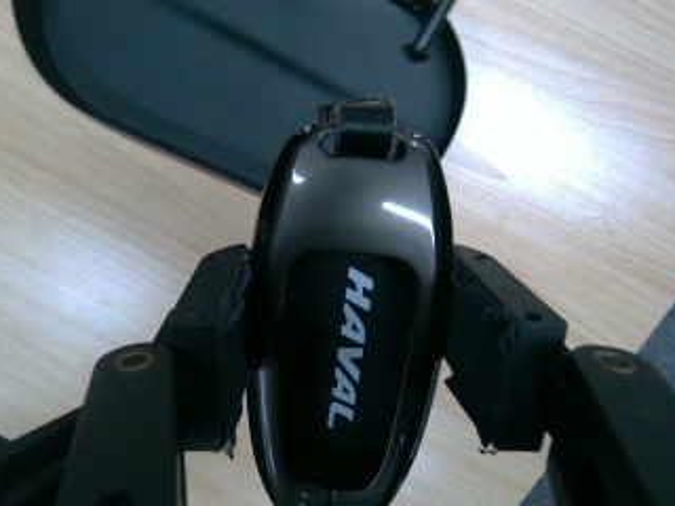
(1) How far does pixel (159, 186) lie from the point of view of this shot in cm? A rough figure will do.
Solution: Relative to the camera, pixel (159, 186) sits at a depth of 33 centimeters.
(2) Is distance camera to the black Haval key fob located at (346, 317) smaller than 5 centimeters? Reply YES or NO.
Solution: NO
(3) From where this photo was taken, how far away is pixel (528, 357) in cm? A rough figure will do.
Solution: Seen from the camera, pixel (528, 357) lies at a depth of 7 centimeters.
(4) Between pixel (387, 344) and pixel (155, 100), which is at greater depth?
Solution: For pixel (387, 344) versus pixel (155, 100), the deeper object is pixel (155, 100).
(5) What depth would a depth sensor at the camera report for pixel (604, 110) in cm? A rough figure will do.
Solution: The distance between the camera and pixel (604, 110) comes out to 31 centimeters.
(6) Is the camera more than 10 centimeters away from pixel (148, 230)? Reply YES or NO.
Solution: YES
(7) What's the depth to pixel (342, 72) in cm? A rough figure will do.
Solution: Pixel (342, 72) appears at a camera distance of 31 centimeters.
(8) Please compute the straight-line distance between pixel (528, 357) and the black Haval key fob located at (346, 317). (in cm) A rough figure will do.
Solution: As the crow flies, pixel (528, 357) to the black Haval key fob located at (346, 317) is 3 centimeters.
